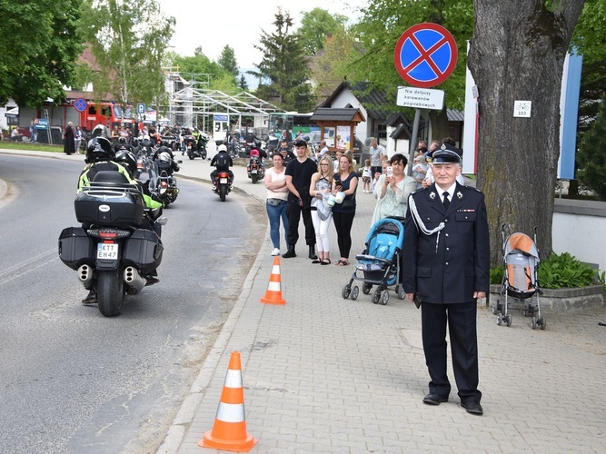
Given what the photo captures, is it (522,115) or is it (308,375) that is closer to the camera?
(308,375)

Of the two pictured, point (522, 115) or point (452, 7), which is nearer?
point (522, 115)

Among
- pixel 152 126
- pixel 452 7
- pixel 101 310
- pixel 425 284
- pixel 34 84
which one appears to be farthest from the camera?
pixel 152 126

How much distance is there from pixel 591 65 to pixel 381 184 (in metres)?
15.9

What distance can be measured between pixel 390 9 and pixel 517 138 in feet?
67.3

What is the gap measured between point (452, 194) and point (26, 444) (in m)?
3.23

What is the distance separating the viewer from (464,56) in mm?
25977

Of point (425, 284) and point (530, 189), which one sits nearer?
point (425, 284)

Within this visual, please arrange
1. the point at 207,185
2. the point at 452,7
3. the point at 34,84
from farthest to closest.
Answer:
the point at 34,84, the point at 207,185, the point at 452,7

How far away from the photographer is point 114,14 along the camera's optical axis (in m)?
73.2

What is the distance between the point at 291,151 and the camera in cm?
3272

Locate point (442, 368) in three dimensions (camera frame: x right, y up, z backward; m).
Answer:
(0.98, -1.00, -6.62)

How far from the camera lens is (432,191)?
6.54 metres

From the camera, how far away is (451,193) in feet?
21.3

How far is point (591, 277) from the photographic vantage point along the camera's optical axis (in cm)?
1114

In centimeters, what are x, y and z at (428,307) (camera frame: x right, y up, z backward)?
(89, -57, -663)

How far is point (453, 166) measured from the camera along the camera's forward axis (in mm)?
6458

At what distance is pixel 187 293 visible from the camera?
1135 cm

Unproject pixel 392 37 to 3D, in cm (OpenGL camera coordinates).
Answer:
(291, 619, -3059)

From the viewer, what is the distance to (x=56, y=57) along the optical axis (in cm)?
4399

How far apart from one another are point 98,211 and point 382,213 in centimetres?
380

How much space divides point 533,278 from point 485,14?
10.4ft

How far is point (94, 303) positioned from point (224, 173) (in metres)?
15.9
